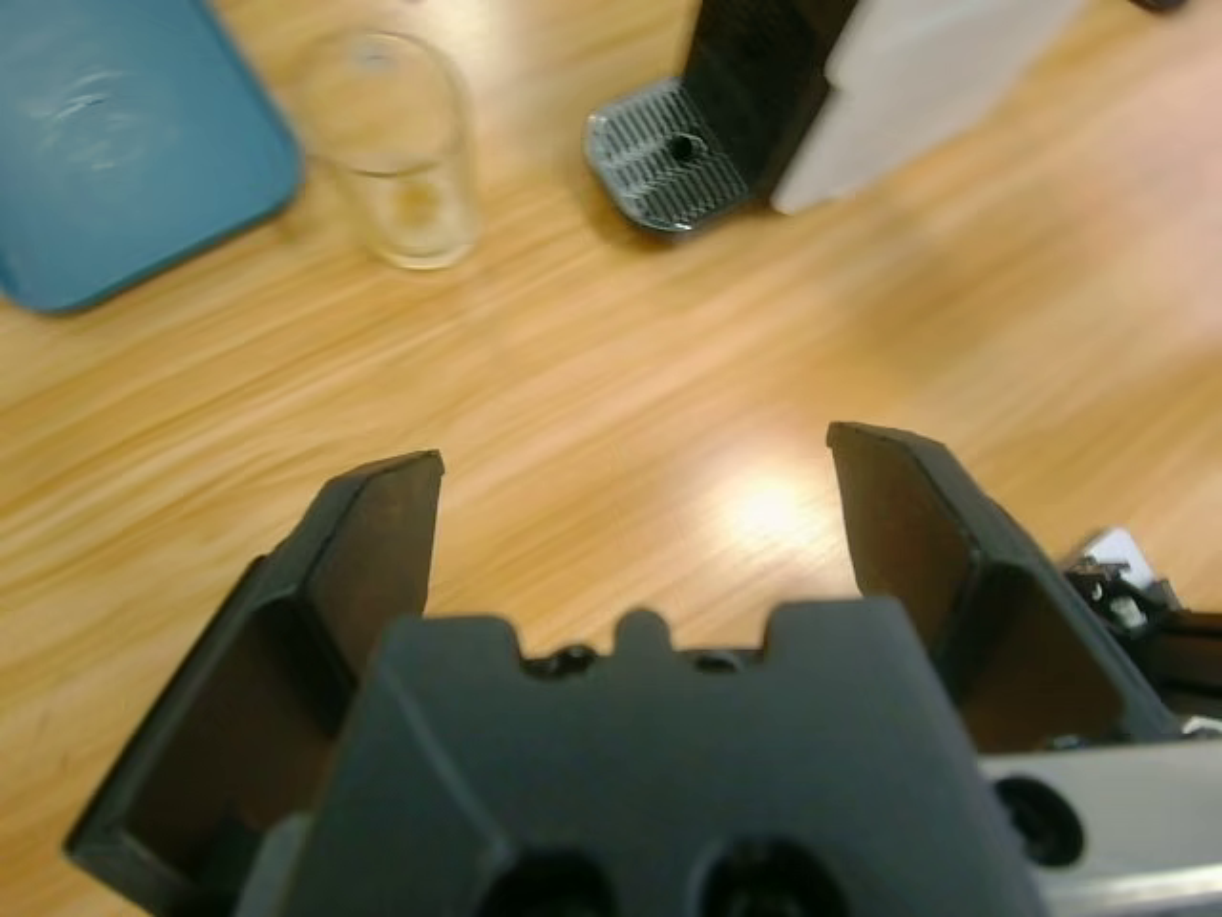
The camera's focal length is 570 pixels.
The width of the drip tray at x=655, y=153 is 7 cm.
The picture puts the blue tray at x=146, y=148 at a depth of 30 cm.
